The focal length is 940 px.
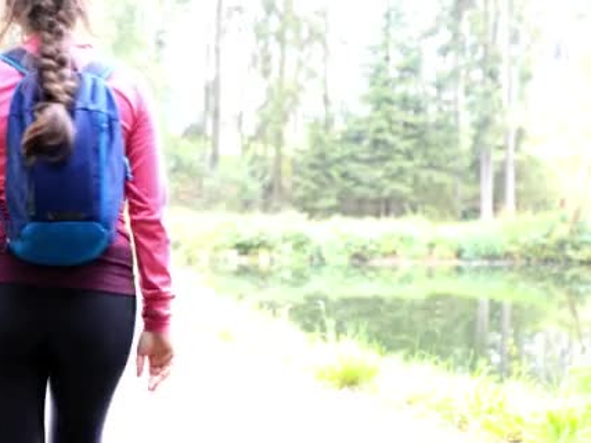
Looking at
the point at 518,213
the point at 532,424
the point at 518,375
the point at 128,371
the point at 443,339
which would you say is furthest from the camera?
the point at 518,213

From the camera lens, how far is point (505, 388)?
5.91m

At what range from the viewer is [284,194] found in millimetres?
33342

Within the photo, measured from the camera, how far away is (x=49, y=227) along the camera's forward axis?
1.69 metres

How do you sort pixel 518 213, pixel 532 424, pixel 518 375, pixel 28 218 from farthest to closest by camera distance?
pixel 518 213, pixel 518 375, pixel 532 424, pixel 28 218

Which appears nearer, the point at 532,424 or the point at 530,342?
the point at 532,424

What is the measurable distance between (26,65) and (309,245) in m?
23.0

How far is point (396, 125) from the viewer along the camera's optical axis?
33529mm

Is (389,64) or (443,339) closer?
(443,339)

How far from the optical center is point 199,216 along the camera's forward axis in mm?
26087

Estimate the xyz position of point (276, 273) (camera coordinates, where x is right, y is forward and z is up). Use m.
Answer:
(-0.43, 20.71, -1.15)

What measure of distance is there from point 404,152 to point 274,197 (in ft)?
16.3

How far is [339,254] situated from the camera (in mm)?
24849

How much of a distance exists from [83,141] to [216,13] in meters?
31.6

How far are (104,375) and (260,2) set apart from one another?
3132cm

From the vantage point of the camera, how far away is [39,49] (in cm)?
178

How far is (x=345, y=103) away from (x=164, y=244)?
3393 cm

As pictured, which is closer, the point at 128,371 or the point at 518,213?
the point at 128,371

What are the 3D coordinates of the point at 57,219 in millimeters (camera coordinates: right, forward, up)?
(-435, 1704, 4)

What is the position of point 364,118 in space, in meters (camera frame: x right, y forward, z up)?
(2.50, 33.86, 3.72)

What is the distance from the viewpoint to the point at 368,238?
2527 centimetres

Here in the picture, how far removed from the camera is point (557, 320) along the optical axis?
43.3 ft

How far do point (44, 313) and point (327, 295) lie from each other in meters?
14.3
